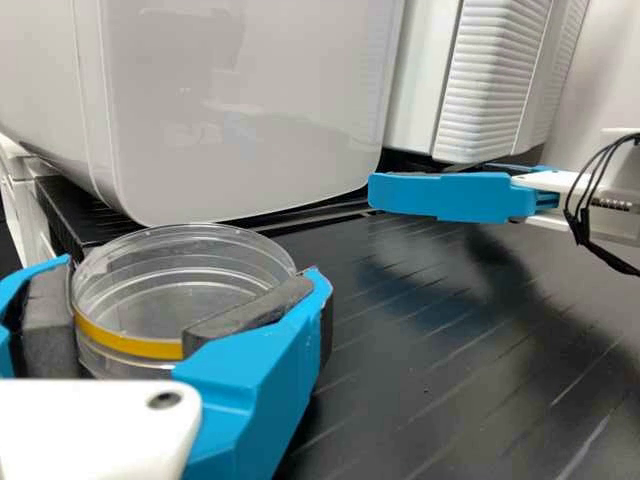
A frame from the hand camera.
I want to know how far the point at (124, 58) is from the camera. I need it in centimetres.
24.1 cm
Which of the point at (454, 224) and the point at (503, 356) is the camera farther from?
the point at (454, 224)
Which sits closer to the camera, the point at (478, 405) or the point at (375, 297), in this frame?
the point at (478, 405)
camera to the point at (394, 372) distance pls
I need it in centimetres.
20.2 cm
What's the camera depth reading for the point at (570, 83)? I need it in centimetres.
62.6 cm
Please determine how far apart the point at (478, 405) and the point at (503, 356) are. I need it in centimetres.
4.4 cm
